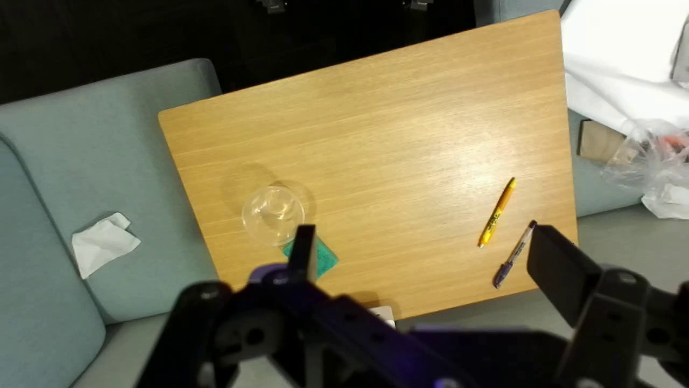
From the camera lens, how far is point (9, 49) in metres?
1.32

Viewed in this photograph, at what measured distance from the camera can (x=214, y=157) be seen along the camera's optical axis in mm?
650

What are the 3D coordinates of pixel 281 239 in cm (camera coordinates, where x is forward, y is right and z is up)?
(69.8, -11.7, -7.7)

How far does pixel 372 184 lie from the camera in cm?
67.4

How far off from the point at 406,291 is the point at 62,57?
1377mm

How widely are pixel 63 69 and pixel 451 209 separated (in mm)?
1390

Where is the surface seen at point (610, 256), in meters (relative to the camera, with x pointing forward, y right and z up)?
(0.946, 0.628, -0.144)

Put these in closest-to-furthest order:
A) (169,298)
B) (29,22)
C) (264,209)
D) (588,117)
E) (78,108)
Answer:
(264,209)
(78,108)
(588,117)
(169,298)
(29,22)

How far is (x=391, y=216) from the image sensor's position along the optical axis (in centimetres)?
69.3

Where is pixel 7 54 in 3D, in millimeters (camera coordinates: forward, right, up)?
(1320, -1137, 471)

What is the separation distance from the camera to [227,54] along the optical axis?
4.403 feet

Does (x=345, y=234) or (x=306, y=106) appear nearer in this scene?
(x=306, y=106)

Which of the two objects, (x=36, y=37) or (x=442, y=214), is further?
(x=36, y=37)

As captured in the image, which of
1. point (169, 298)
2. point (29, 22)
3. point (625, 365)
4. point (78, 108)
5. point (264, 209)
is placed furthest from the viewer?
point (29, 22)

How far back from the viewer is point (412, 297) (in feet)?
2.44

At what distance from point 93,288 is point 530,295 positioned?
41.13 inches

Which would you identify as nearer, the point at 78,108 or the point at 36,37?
the point at 78,108

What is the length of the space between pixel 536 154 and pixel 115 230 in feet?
3.06

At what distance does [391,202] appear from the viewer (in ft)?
2.25

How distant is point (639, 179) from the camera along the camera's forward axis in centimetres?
99.3

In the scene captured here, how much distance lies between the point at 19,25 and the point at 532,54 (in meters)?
1.56

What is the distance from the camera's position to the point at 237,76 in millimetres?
1366

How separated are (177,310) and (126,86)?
2.963 ft
